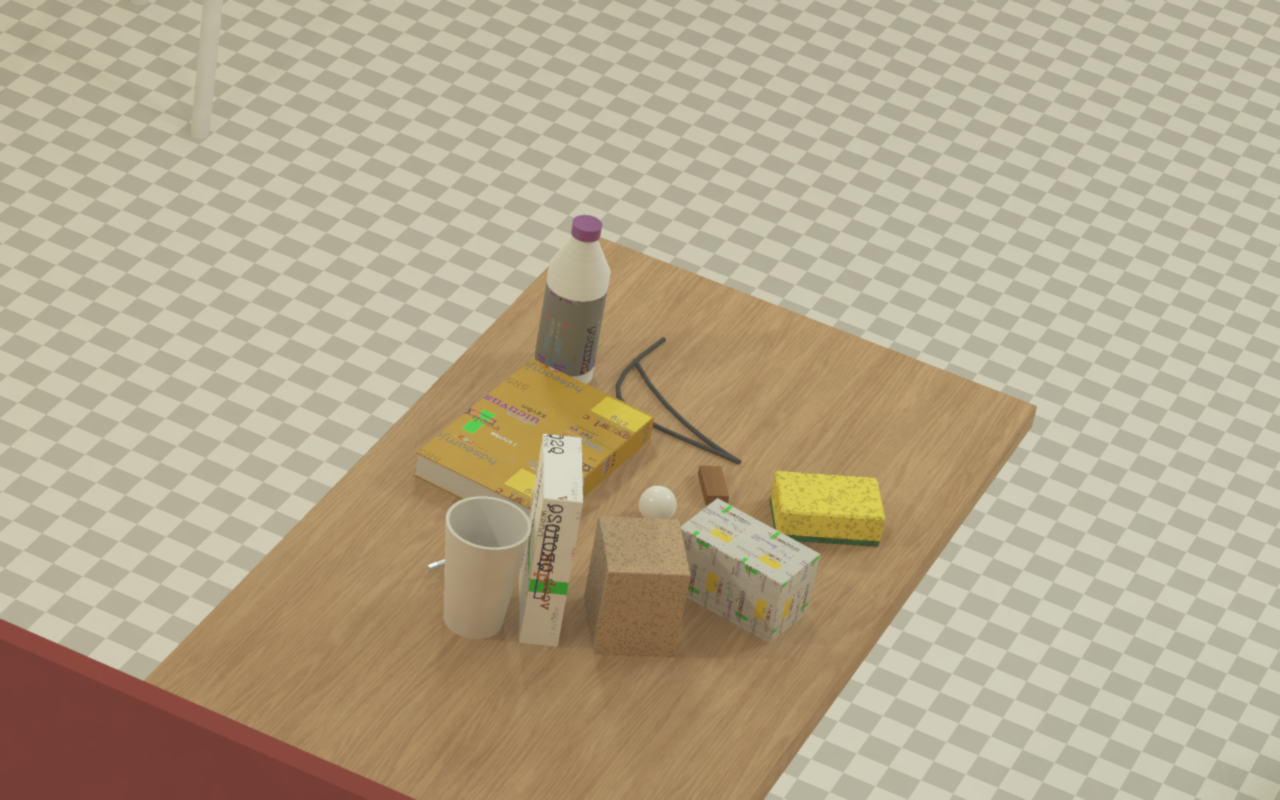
Work out how far the book at (515, 430) is from the box at (636, 586). Answer: 1.0 ft
What distance separates the book at (515, 430) from the camera? Answer: 12.8 ft
please estimate depth for the box at (636, 586) Answer: 12.0 ft
The surface at (508, 566) and the surface at (921, 754): which one is nearer to the camera? Answer: the surface at (508, 566)
how far away is the surface at (825, 602) from the camera in this shot Answer: 12.5 ft
So how far away from us is the surface at (738, 596) in this picture? Answer: 12.3 ft
If I'm looking through this camera, how far away is the surface at (529, 620)? Answer: 12.0 ft
Give me the depth of the surface at (650, 516). Answer: 12.6 ft
